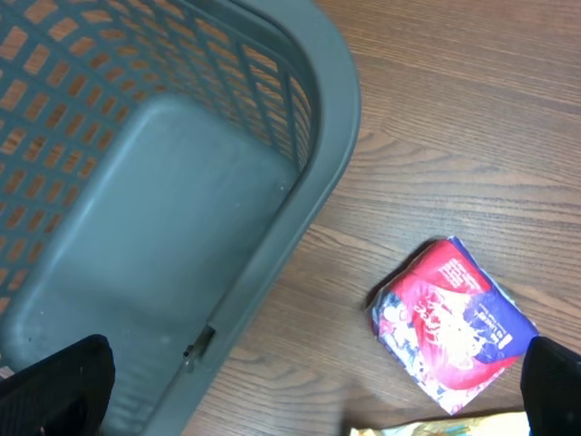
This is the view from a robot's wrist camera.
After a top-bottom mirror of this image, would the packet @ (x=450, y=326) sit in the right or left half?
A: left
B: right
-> B: right
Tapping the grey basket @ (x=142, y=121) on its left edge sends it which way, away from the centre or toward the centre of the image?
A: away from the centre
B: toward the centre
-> B: toward the centre
